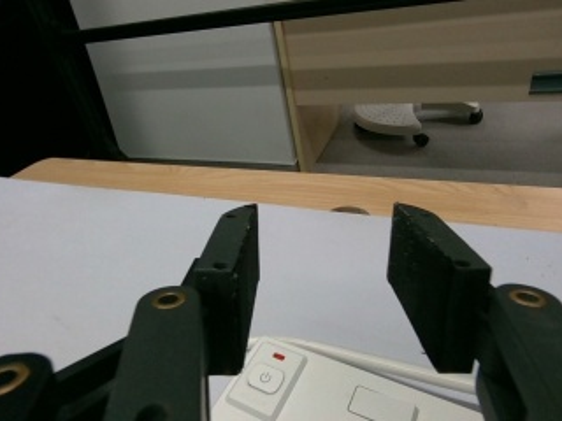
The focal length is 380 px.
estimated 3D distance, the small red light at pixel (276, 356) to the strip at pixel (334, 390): 3.6 centimeters
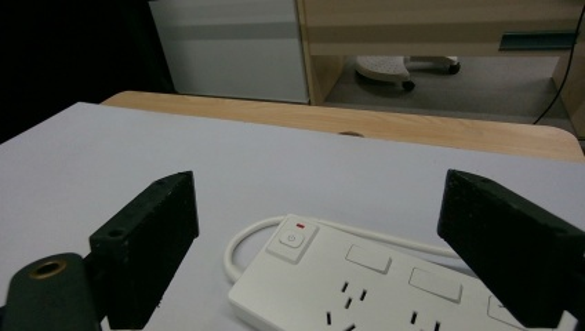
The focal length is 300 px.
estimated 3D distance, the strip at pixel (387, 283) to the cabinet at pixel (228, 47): 152.2 centimeters
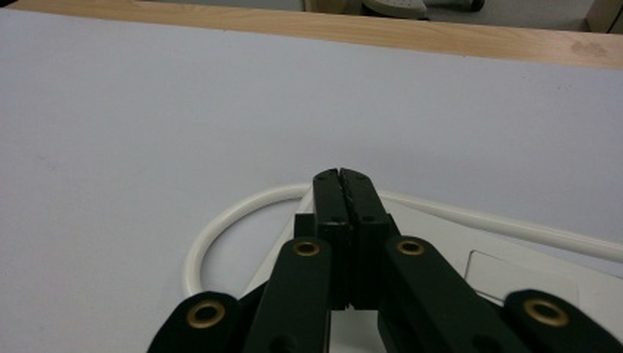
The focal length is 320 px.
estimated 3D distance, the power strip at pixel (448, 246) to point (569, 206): 7.7 centimeters
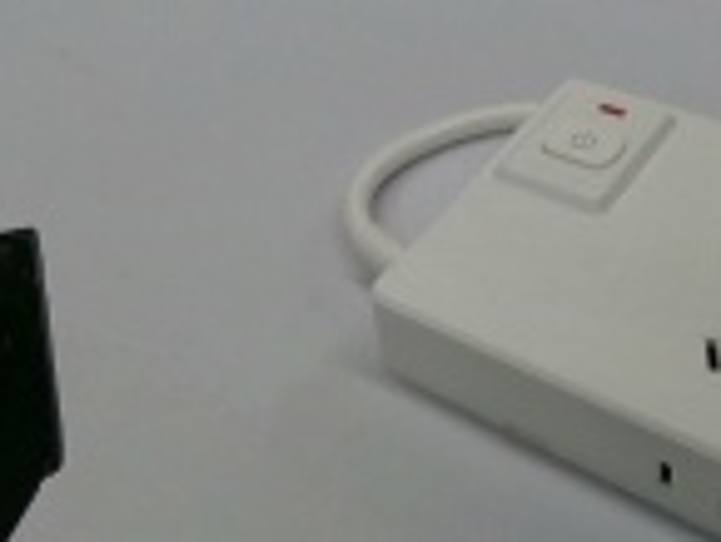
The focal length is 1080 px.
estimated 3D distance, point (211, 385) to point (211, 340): 1.4 centimeters
